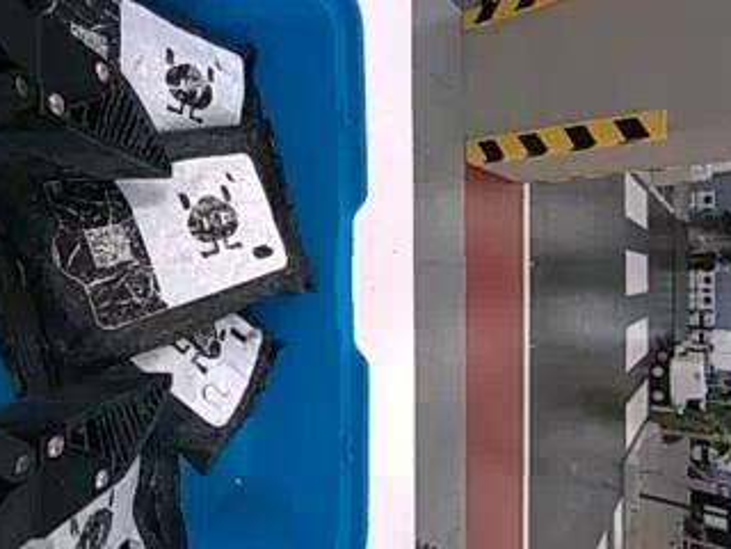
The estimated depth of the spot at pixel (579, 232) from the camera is fourteen feet.
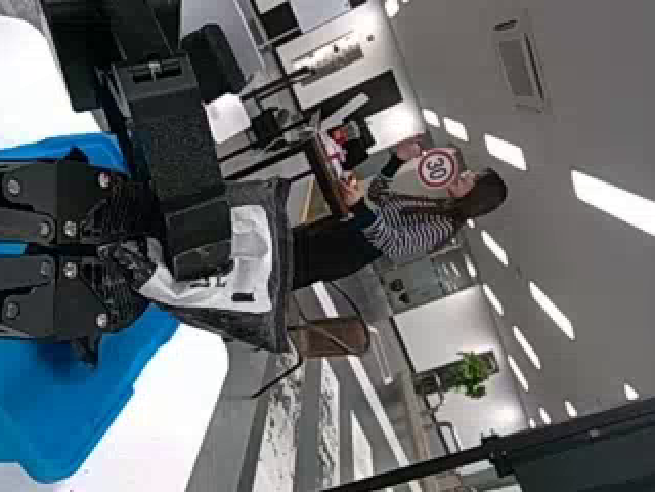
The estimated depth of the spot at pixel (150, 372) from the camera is two feet.
